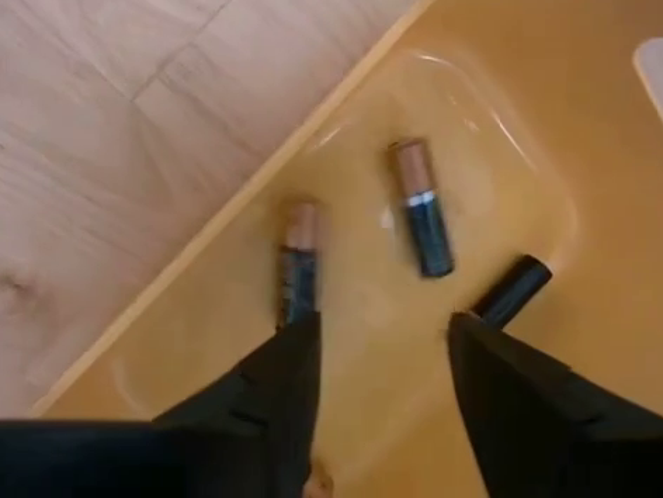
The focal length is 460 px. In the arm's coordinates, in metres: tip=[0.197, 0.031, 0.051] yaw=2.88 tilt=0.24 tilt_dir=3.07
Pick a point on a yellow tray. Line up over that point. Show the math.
Yellow tray: at (497, 75)
Going straight down, the gripper lands at: (336, 248)
Error right in the image ≈ 0.057 m
Error up in the image ≈ 0.060 m
Image right, in the arm's axes = (cos(yaw), sin(yaw)) = (cos(2.88), sin(2.88)) = (-0.966, 0.259)
Image up, in the arm's axes = (-sin(yaw), cos(yaw)) = (-0.259, -0.966)
Move = error right × image right + error up × image up = 0.057 × (-0.966, 0.259) + 0.060 × (-0.259, -0.966) = (-0.071, -0.043) m
New position = tip + move = (0.197, 0.031) + (-0.071, -0.043) = (0.126, -0.012) m
Distance to move = √((-0.071)² + (-0.043)²) = 0.083 m
Already lined up (within 0.02 m)? 0.083 ≥ 0.02, so no
